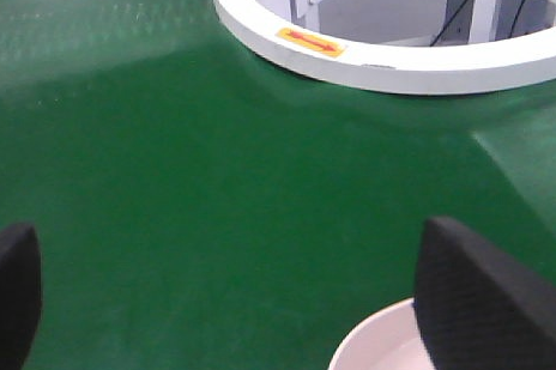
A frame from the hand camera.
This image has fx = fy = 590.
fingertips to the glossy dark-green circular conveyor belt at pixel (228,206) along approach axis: 14.4 in
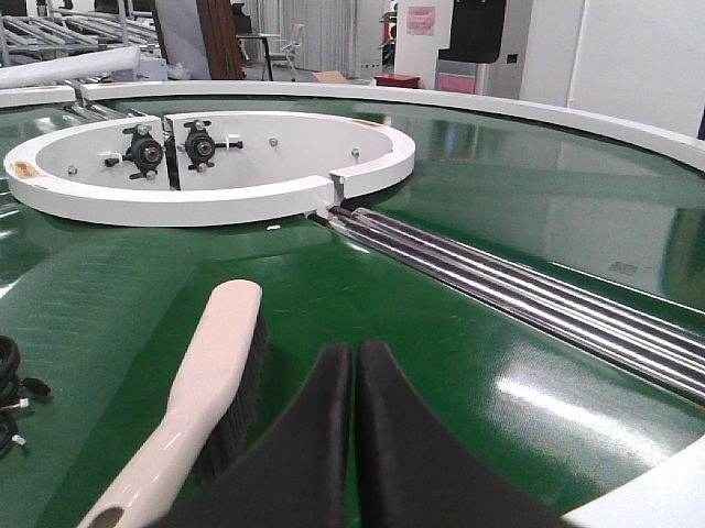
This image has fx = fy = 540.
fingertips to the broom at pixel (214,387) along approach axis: 5.5 in
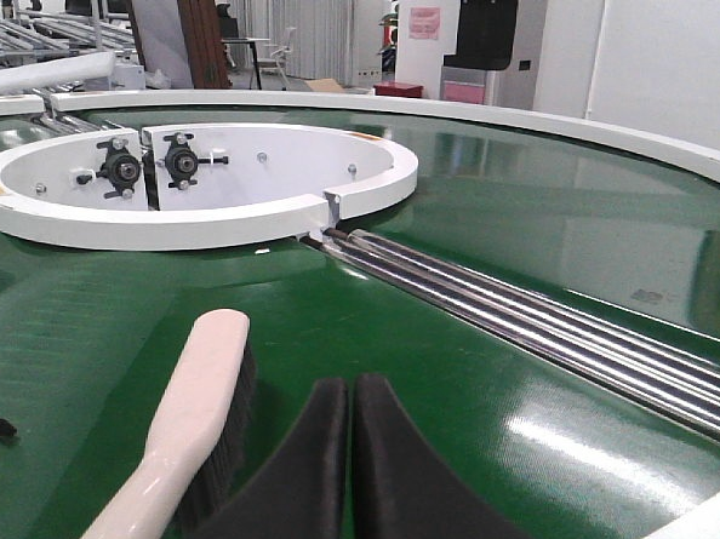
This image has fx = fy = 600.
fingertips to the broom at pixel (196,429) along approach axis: 5.5 in
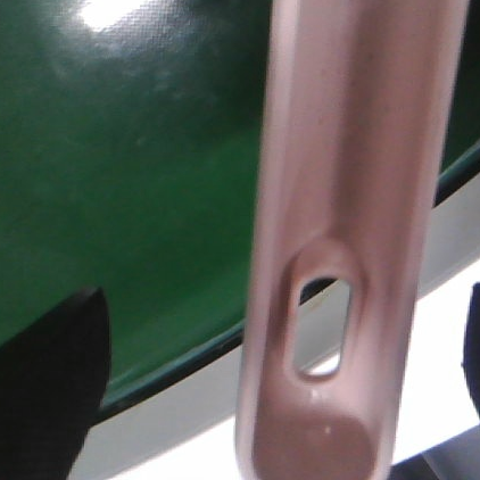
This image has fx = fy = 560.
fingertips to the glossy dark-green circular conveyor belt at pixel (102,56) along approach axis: 2.9 in
